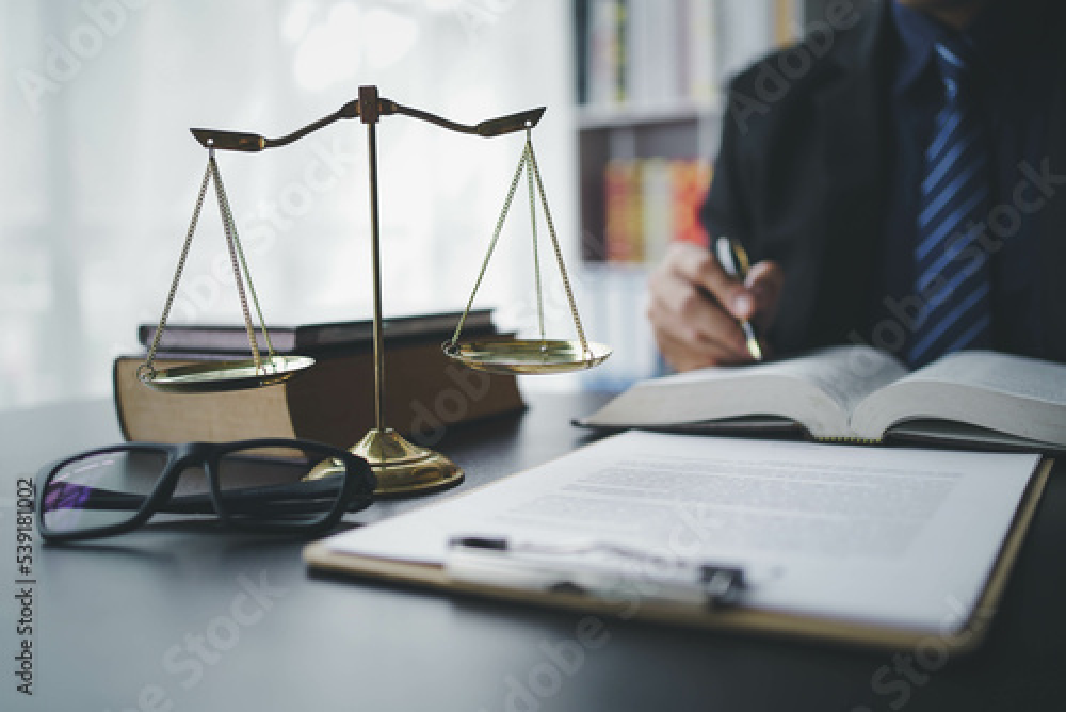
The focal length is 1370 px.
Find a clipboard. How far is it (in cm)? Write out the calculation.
Location: (713, 612)
Edges: (303, 555), (994, 600)
Apparent size = √((994 − 303)² + (600 − 555)²) = 692 px
Physical size ≈ 19.8 cm
Depth = focal length × physical size ÷ apparent size = 1370 × 19.8 ÷ 692 = 39.2 cm
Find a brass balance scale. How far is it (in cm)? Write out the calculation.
Location: (472, 354)
Edges: (173, 282), (608, 350)
Apparent size = √((608 − 173)² + (350 − 282)²) = 440 px
Physical size ≈ 17.6 cm
Depth = focal length × physical size ÷ apparent size = 1370 × 17.6 ÷ 440 = 54.8 cm
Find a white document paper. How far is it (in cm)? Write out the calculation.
Location: (755, 521)
Edges: (327, 540), (1005, 534)
Apparent size = √((1005 − 327)² + (540 − 534)²) = 678 px
Physical size ≈ 23.2 cm
Depth = focal length × physical size ÷ apparent size = 1370 × 23.2 ÷ 678 = 46.9 cm
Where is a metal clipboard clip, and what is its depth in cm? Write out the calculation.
Location: (591, 572)
Edges: (446, 557), (745, 587)
Apparent size = √((745 − 446)² + (587 − 557)²) = 301 px
Physical size ≈ 9.0 cm
Depth = focal length × physical size ÷ apparent size = 1370 × 9.0 ÷ 301 = 41.0 cm
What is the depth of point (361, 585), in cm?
43.9
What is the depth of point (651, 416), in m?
0.656
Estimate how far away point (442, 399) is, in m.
0.697
